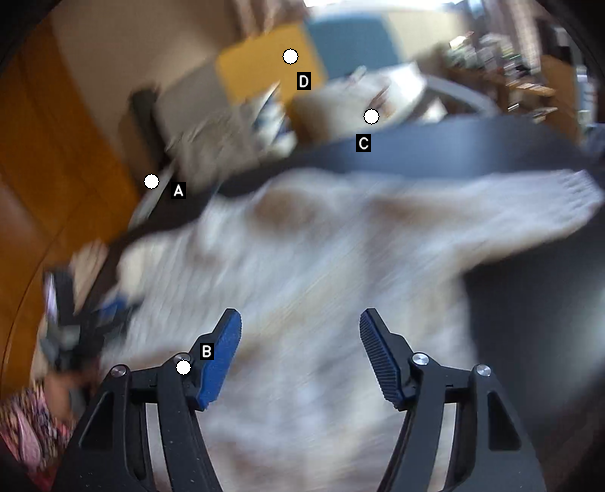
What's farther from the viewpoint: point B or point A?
point A
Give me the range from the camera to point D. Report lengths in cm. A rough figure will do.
roughly 67 cm
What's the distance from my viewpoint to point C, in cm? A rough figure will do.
roughly 65 cm
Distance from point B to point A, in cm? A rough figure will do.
roughly 155 cm
